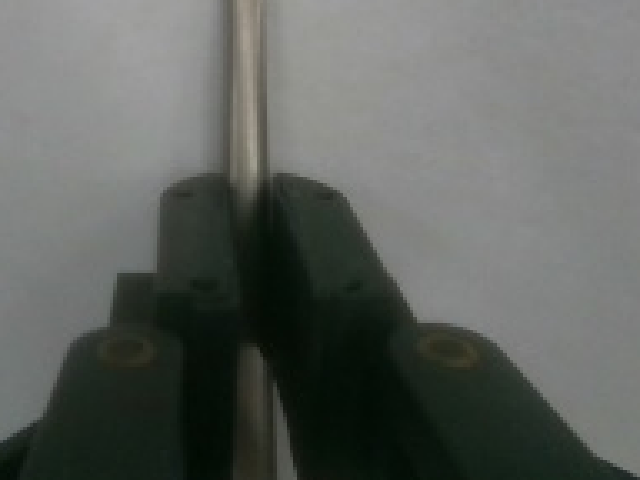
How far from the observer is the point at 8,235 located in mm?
104

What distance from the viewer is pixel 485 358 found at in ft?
0.231

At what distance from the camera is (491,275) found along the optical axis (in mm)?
120

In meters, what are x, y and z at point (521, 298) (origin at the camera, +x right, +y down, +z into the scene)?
(0.030, 0.009, 0.122)

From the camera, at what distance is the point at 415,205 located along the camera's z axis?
4.54 inches

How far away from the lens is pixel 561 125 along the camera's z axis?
11.7cm

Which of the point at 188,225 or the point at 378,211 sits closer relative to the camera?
the point at 188,225

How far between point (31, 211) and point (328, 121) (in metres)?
0.047

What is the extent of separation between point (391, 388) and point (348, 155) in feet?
0.165

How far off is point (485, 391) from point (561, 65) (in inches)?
2.63

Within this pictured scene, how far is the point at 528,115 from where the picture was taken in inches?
4.55

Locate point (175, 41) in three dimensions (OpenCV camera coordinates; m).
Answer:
(-0.021, -0.029, 0.103)

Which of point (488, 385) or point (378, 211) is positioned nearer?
point (488, 385)

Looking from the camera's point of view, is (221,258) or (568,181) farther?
(568,181)

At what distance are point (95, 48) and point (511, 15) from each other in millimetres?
62

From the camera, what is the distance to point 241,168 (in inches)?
3.92

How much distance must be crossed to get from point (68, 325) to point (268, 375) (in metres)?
0.036

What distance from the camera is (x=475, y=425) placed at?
0.061 metres

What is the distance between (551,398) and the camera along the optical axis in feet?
0.414

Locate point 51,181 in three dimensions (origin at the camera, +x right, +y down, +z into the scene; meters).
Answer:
(-0.040, -0.009, 0.104)

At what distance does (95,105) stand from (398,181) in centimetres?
4.7
